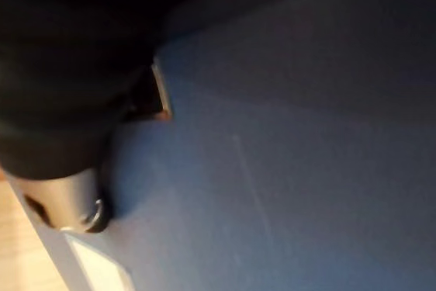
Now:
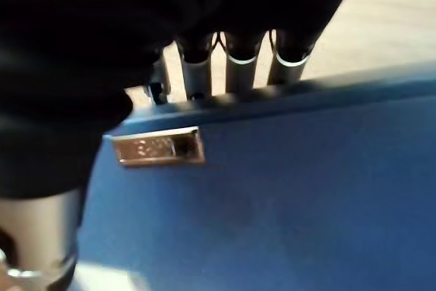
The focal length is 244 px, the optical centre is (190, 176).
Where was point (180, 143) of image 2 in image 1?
moved
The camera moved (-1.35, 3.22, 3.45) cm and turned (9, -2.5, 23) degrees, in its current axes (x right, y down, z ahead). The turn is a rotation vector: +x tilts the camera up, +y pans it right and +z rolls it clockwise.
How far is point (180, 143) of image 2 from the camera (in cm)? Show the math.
In image 1: it moved, so can't triangulate
Estimated depth ≈ 14.3 cm
